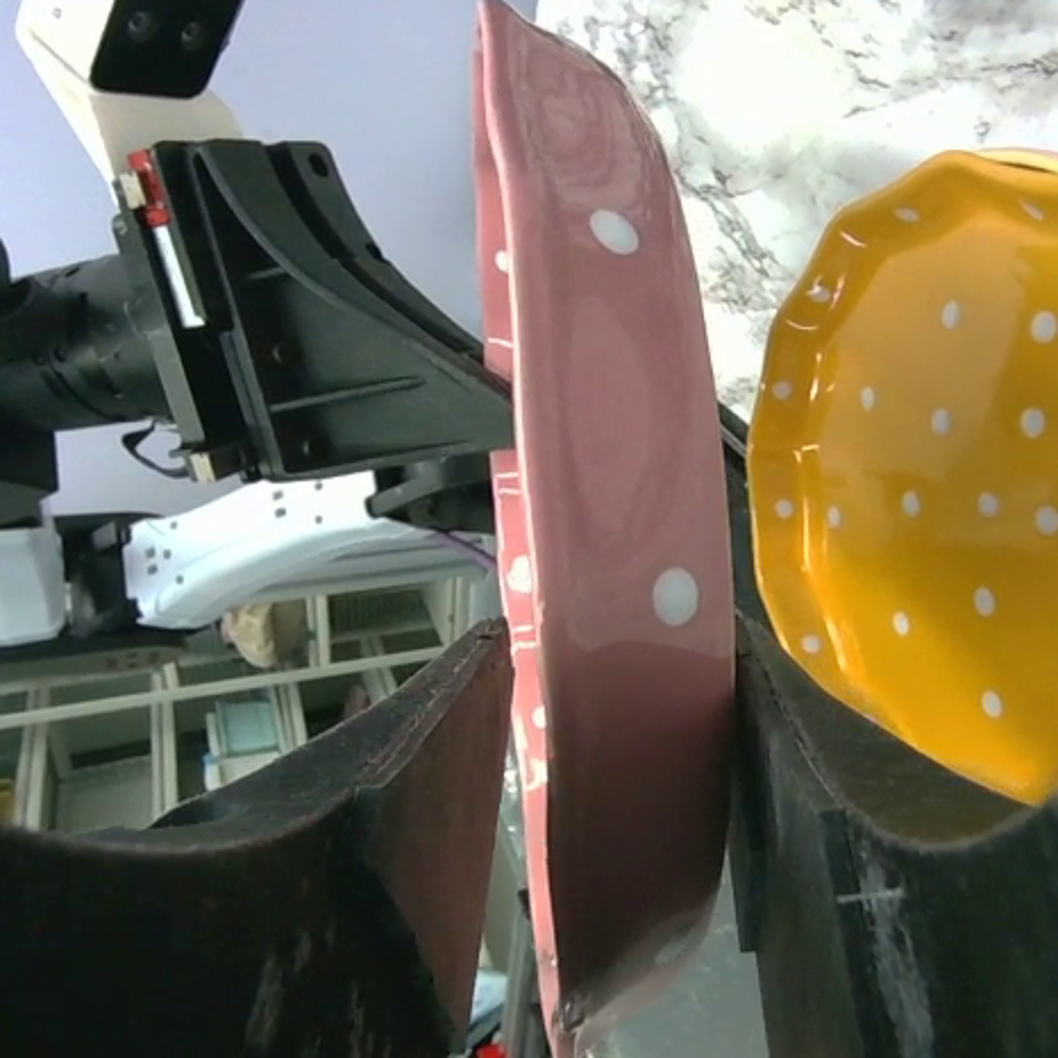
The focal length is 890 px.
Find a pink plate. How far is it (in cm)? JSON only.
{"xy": [611, 477], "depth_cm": 11.1}
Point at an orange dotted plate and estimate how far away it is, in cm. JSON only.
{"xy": [1000, 564], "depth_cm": 25.6}
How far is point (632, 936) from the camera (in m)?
0.113
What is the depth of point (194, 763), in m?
2.724
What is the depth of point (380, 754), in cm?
8.8
